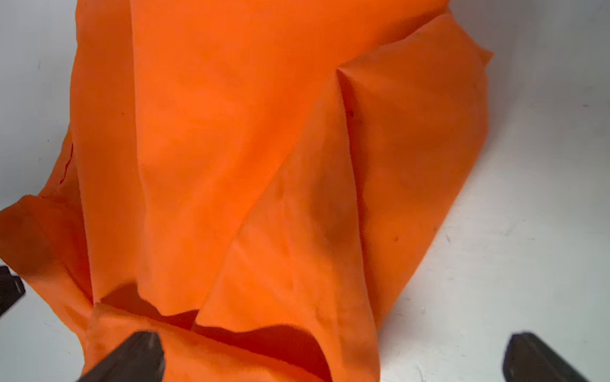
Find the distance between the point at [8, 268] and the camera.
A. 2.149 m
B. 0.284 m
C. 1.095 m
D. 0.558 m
B
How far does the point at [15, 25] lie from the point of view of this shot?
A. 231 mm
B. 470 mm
B
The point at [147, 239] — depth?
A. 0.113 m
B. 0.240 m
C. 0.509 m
B
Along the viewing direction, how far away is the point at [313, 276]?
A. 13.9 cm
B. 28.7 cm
A
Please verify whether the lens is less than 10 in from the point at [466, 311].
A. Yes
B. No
A
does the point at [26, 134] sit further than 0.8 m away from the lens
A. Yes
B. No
B
